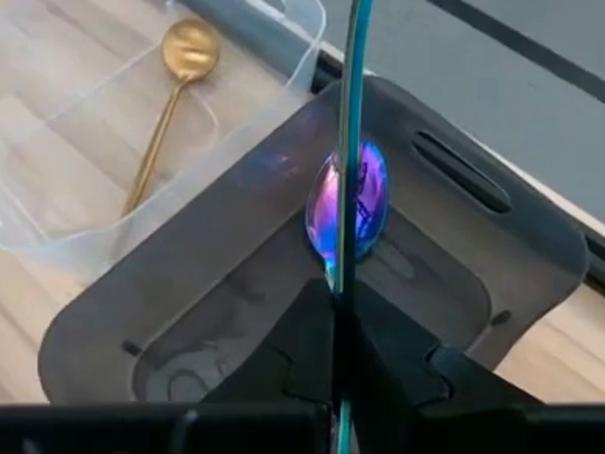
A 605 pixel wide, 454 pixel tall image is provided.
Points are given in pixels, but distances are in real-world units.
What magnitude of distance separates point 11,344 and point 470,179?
252mm

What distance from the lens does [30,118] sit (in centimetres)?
32.4

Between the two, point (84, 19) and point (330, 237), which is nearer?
point (330, 237)

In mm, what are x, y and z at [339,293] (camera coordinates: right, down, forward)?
(7, 13, 98)

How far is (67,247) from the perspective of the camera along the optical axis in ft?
0.846

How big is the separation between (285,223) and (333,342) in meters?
0.219

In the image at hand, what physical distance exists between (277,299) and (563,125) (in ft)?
4.283

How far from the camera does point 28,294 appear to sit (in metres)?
0.278

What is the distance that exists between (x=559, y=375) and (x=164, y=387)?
204 millimetres

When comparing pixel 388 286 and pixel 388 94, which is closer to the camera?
pixel 388 94

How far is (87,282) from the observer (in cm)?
28.2

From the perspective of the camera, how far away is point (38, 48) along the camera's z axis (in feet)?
1.137

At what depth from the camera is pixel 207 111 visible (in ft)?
1.072

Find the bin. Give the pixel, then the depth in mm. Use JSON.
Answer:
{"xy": [252, 247], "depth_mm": 289}

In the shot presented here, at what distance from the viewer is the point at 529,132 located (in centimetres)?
131.9

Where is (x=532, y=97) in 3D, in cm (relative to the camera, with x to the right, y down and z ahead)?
(62.4, -35.3, 136.5)

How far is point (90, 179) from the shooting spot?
1.005 ft

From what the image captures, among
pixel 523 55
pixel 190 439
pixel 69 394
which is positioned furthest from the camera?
pixel 523 55
